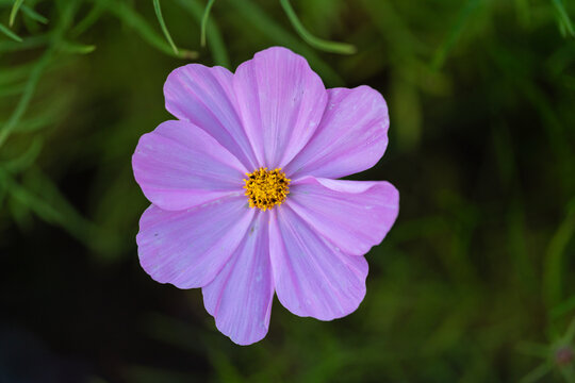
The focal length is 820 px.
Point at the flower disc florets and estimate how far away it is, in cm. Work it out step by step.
Pixel: (266, 187)
Edge pixels: (245, 194), (291, 180)
Apparent span = sqrt((291 - 245)^2 + (194 - 180)^2) = 48 px
Actual span ≈ 1.3 cm
Distance = focal length * actual span / apparent span = 820 * 1.3 / 48 = 22.2 cm
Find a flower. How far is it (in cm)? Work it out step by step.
Pixel: (264, 192)
Edge pixels: (262, 51), (266, 332)
Apparent span = sqrt((266 - 262)^2 + (332 - 51)^2) = 281 px
Actual span ≈ 7.3 cm
Distance = focal length * actual span / apparent span = 820 * 7.3 / 281 = 21.3 cm
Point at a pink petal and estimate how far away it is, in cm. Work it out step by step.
Pixel: (244, 288)
Edge pixels: (233, 340), (260, 213)
Apparent span = sqrt((260 - 233)^2 + (340 - 213)^2) = 130 px
Actual span ≈ 3.4 cm
Distance = focal length * actual span / apparent span = 820 * 3.4 / 130 = 21.4 cm
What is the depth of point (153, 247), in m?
0.21
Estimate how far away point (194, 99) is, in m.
0.21
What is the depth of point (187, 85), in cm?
20.5
